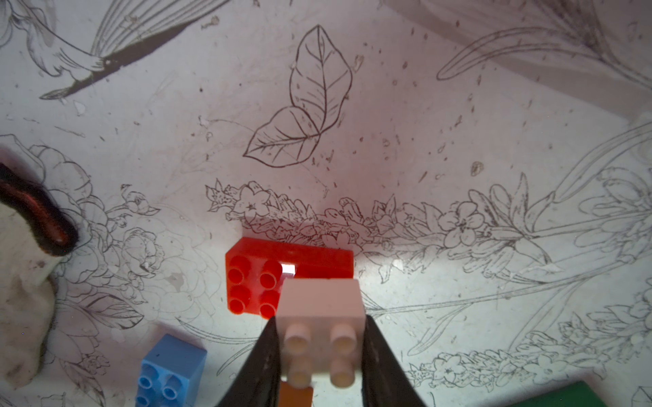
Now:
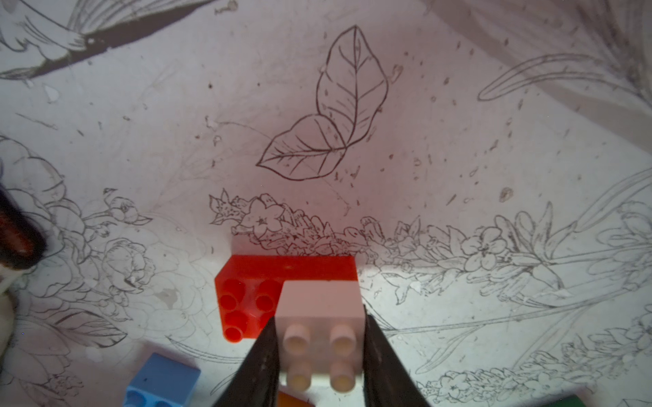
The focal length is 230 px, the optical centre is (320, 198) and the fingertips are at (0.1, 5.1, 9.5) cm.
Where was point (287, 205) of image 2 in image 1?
[272, 190]
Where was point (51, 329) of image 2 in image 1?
[83, 312]
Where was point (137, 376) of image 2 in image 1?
[151, 351]
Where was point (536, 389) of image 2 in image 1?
[537, 374]
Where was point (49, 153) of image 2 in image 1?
[79, 157]
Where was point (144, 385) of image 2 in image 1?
[157, 359]
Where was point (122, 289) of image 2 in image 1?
[138, 274]
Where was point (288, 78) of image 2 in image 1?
[264, 77]
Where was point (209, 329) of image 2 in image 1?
[212, 311]
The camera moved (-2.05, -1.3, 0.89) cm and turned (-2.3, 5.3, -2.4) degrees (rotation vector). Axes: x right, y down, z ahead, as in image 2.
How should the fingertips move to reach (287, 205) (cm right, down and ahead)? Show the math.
Match in image 1: (272, 190)
Lens distortion: small
Without the rotation = (272, 190) rotated by (2.3, -5.3, 2.4) degrees = (250, 178)
Disparity in x = 250 - 287 = -37 px
Pixels from centre = 250 - 320 = -70 px
Depth = (focal length · move right - pixels from centre · move ahead) / disparity = (230 · (-2.05) - (-70) · 0.89) / (-37) = (-471.5 - (-62.3)) / (-37) = -409.2 / (-37) = 11.1 cm
Right of the camera = (x - centre x) · depth / focal length = (287 - 320) · 11.1 / 230 = -1.6 cm
Down from the camera = (y - centre y) · depth / focal length = (205 - 198) · 11.1 / 230 = 0.3 cm
From the fingertips = (right, down, depth) - fingertips = (-1.6, 0.3, 11.1) - (0.1, 5.1, 9.5) = (-1.7, -4.8, 1.6) cm
Between the fingers? no
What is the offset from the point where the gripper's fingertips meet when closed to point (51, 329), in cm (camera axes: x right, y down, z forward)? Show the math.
Match in image 1: (83, 312)
Lens distortion: small
Without the rotation = (83, 312) rotated by (2.3, -5.3, 2.4) degrees = (35, 301)
Disparity in y = 301 - 329 = -28 px
Pixels from centre = 301 - 198 = 103 px
Depth = (focal length · move down - pixels from centre · move ahead) / disparity = (230 · (-1.3) - 103 · 0.89) / (-28) = (-299 - 91.67) / (-28) = -390.67 / (-28) = 14.0 cm
Right of the camera ≈ -16.4 cm
Down from the camera ≈ 7.5 cm
From the fingertips = (right, down, depth) - fingertips = (-16.4, 7.5, 14.0) - (0.1, 5.1, 9.5) = (-16.5, 2.4, 4.5) cm
Between the fingers? no
